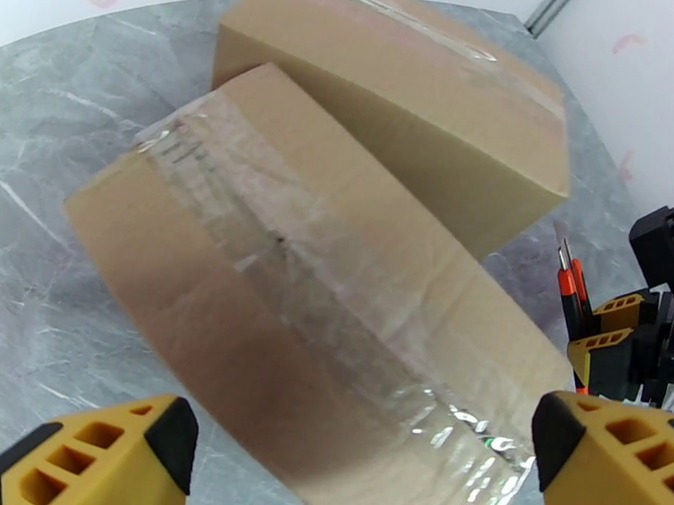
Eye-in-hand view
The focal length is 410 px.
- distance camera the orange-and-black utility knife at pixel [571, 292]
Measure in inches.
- Around 11.3 inches.
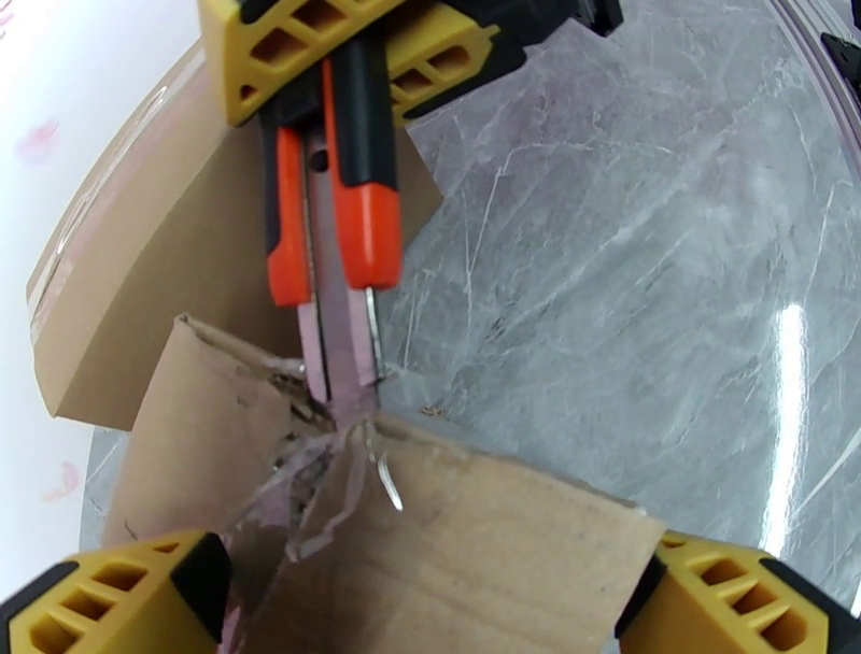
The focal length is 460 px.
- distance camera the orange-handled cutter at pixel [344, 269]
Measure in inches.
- Around 3.4 inches.
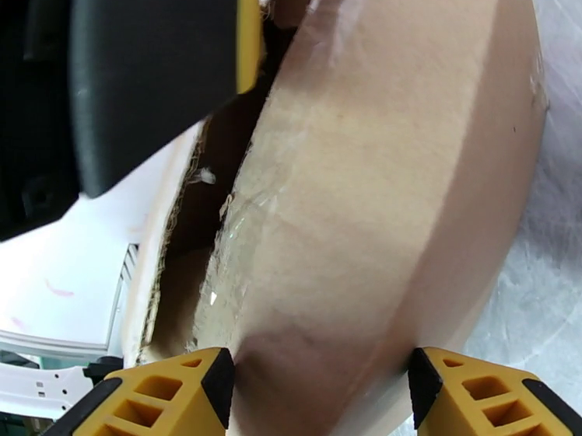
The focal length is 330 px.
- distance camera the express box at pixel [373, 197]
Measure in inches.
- Around 3.0 inches.
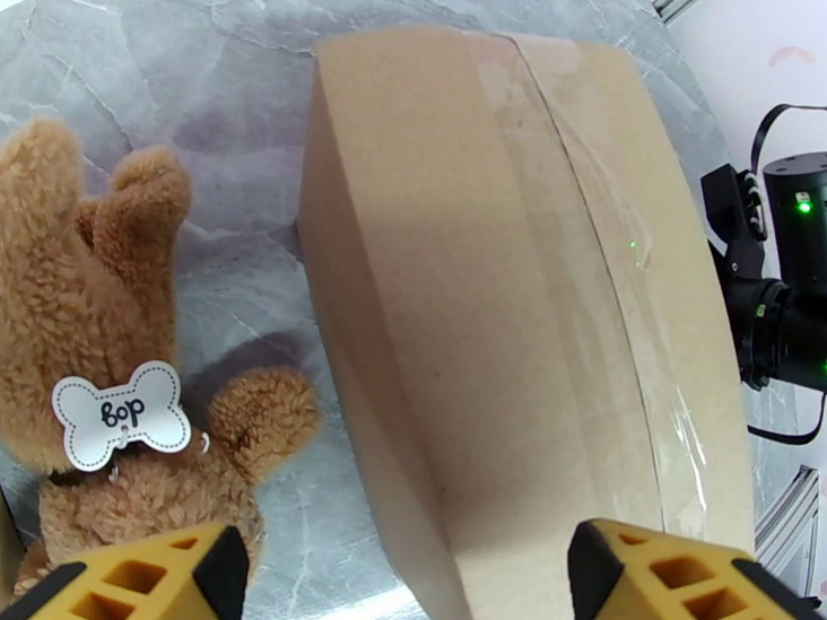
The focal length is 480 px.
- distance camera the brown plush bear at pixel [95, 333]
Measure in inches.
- Around 5.5 inches.
